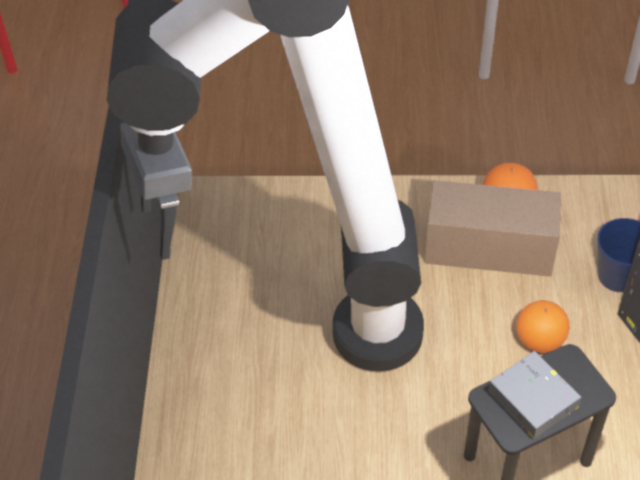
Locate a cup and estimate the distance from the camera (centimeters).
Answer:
[620, 248], 172.4 centimeters

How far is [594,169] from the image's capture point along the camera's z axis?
2.894 meters

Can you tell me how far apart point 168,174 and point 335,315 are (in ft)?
1.350

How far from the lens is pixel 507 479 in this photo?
1431mm

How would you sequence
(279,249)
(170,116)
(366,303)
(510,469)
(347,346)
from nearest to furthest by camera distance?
(170,116) → (510,469) → (366,303) → (347,346) → (279,249)

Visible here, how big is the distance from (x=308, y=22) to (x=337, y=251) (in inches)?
25.85

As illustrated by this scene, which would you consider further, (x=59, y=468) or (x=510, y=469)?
(x=510, y=469)

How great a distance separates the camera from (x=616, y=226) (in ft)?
5.560

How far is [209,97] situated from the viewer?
3.084m

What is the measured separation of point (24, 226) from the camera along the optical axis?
281.9cm

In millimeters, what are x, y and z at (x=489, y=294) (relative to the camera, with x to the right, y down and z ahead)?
(246, 79, 1708)

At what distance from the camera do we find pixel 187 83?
1.217 meters

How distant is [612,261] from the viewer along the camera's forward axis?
1.643 m

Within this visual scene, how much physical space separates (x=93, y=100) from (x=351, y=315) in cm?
166.2

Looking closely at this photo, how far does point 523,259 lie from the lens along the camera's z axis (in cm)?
170.4

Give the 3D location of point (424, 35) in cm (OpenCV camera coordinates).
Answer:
(28.6, -56.0, 321.8)

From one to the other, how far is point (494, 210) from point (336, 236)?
24.8cm

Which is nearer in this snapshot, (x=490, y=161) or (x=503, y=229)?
(x=503, y=229)
